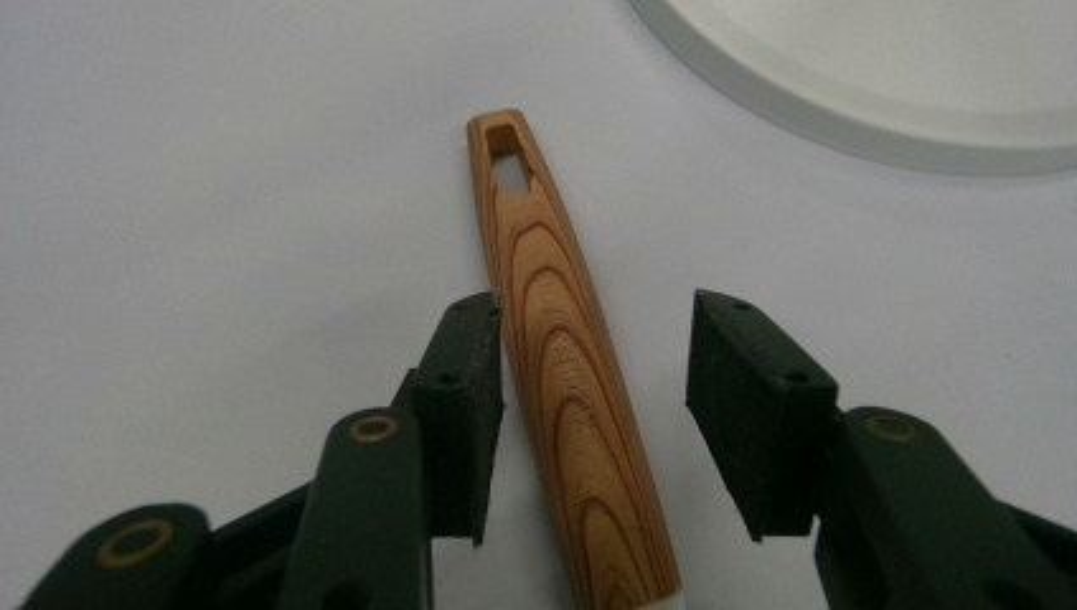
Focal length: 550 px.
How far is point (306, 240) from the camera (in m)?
0.145
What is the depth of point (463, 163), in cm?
15.2
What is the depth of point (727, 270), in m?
0.142
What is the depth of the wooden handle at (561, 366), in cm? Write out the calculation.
True size ≈ 2.2 cm
Edge pixels: (514, 380), (612, 352)
Apparent size = √((612 − 514)² + (380 − 352)²) = 102 px
Depth = focal length × true size ÷ apparent size = 550 × 2.2 ÷ 102 = 11.9 cm
